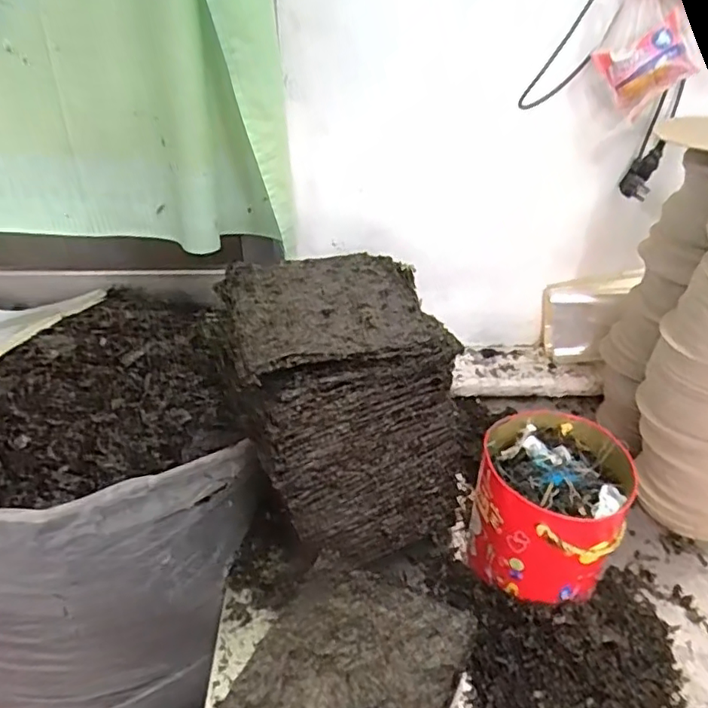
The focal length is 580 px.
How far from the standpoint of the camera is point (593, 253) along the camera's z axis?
0.983 m

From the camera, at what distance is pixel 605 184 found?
90.8 centimetres

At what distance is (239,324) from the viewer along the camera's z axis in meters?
0.581

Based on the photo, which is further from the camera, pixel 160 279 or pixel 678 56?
pixel 160 279

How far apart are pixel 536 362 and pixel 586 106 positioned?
433mm

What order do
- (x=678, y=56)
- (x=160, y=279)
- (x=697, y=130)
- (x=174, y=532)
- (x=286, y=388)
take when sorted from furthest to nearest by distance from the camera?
(x=160, y=279) → (x=697, y=130) → (x=678, y=56) → (x=174, y=532) → (x=286, y=388)

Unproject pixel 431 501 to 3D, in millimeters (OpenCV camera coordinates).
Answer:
(96, 183, 728)

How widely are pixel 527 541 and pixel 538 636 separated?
4.41 inches

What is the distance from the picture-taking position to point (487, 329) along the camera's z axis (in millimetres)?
1094

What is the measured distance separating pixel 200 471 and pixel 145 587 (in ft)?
0.472

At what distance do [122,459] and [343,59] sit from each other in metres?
0.656

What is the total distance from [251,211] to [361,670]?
0.678 m

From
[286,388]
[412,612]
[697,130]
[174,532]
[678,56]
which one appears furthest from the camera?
[697,130]

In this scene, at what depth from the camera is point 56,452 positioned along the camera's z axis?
0.639 m

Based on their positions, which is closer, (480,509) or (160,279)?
(480,509)

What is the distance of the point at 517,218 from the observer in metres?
0.991

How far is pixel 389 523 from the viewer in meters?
0.711

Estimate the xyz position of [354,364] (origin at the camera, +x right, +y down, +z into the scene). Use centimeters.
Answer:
(0.0, 1.0, 56.9)

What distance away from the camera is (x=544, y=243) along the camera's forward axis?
38.87 inches

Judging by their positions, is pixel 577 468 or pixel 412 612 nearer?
pixel 412 612

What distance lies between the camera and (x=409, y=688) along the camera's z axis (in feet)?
1.756

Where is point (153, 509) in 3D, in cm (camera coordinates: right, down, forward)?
(-22.7, 17.6, 66.1)

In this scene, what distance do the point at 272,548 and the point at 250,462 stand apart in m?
0.118
